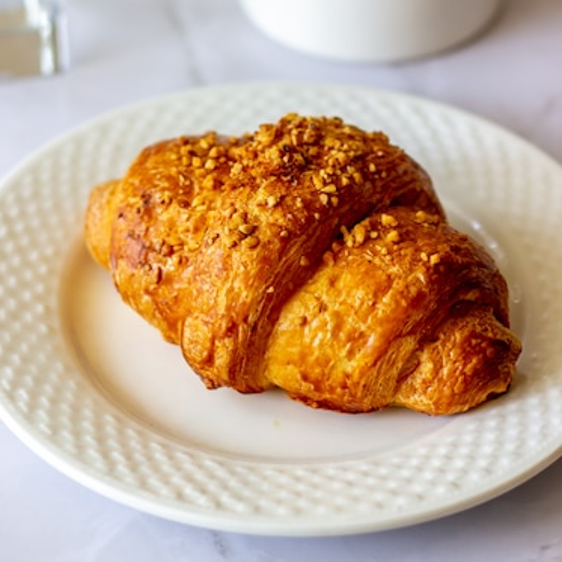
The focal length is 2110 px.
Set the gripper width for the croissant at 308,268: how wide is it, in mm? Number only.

88

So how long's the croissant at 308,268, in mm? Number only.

143

